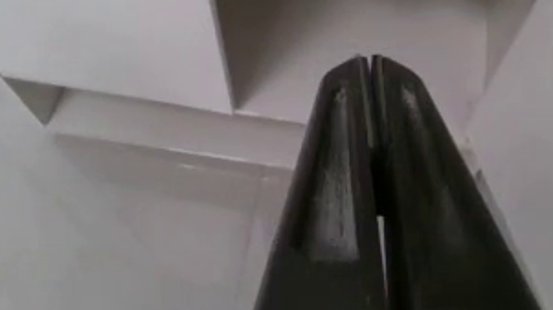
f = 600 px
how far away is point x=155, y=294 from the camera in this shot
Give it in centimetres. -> Around 78.9 cm
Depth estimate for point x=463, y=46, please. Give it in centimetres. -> Around 71.6 cm
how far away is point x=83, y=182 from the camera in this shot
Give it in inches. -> Around 33.5 in
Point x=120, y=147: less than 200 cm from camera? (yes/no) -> Yes
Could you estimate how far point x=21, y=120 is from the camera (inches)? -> Around 35.6 in
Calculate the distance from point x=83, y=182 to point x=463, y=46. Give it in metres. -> Around 0.539 m
